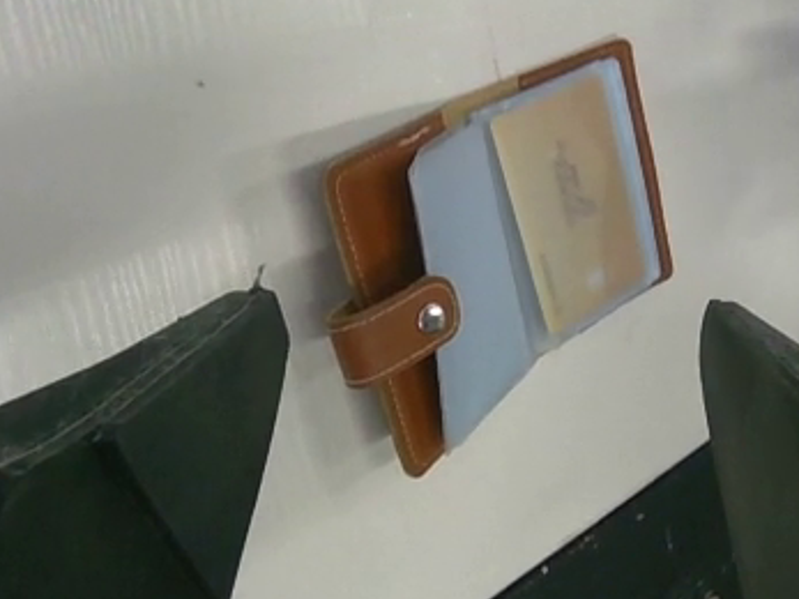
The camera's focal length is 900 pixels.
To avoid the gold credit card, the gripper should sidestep left.
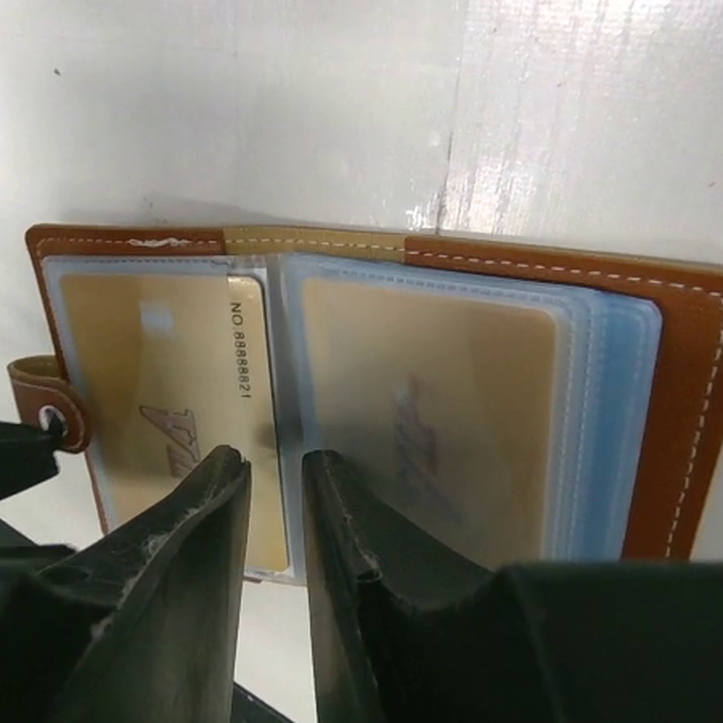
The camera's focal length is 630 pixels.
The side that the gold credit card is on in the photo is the left.
